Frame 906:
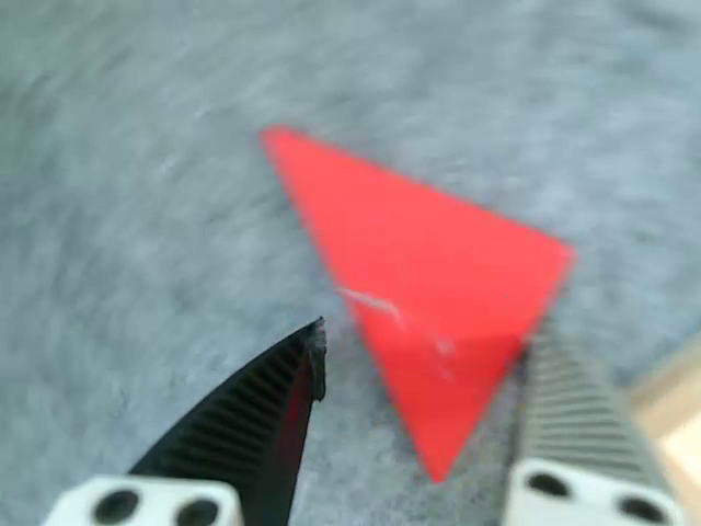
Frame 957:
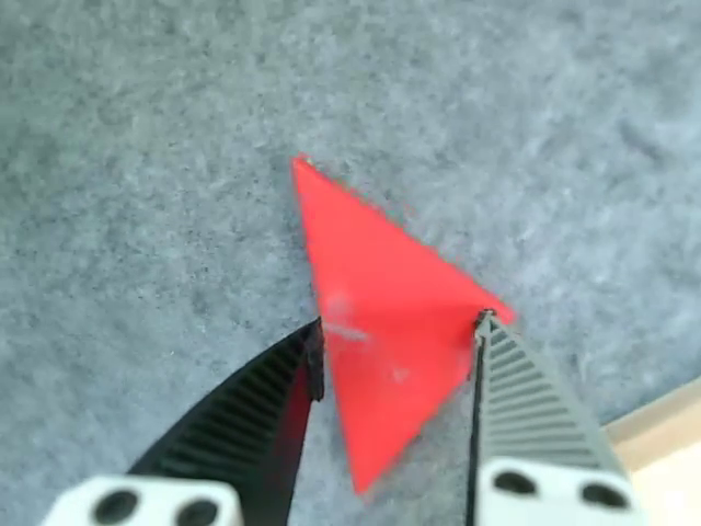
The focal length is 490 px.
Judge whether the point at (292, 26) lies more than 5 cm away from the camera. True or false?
true

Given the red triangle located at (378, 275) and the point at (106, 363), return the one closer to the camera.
the red triangle located at (378, 275)

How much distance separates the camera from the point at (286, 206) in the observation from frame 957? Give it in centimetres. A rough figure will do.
13 cm

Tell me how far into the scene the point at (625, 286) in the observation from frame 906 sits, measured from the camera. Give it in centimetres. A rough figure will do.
11 cm

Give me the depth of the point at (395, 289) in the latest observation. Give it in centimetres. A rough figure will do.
12 cm

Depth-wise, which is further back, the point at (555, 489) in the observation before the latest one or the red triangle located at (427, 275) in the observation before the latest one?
the red triangle located at (427, 275) in the observation before the latest one

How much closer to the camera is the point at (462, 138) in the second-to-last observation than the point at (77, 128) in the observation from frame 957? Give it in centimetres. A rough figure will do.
3 cm

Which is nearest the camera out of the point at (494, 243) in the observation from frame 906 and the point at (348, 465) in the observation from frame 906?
the point at (494, 243) in the observation from frame 906

